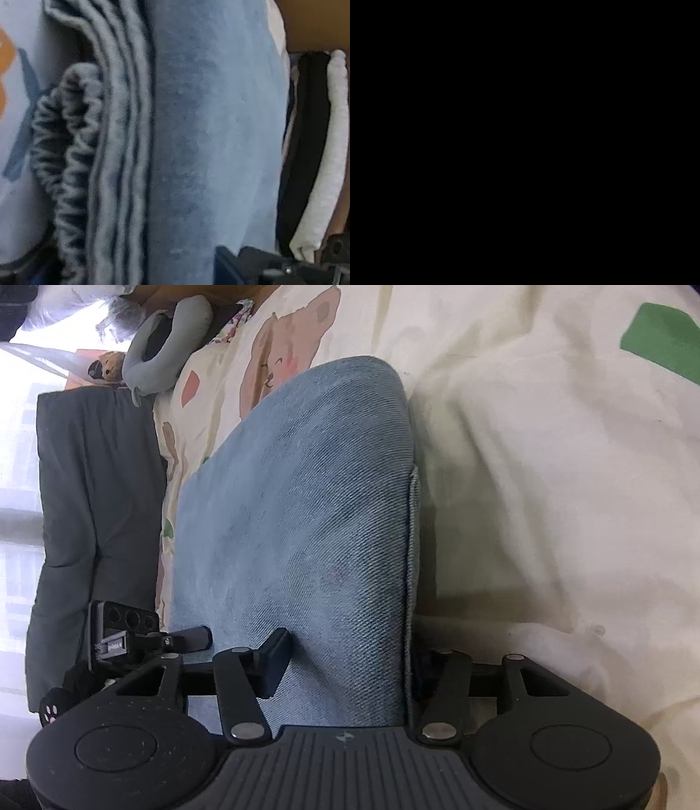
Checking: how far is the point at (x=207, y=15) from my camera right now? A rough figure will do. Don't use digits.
Thirteen centimetres.
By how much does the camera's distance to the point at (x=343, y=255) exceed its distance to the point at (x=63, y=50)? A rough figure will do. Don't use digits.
Twenty centimetres.
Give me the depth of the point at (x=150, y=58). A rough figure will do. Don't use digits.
Thirteen centimetres.
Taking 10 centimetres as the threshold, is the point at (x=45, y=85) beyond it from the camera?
Yes.
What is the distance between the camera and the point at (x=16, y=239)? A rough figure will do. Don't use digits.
Twelve centimetres.
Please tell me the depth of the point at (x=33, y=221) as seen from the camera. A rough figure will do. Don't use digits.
Thirteen centimetres.
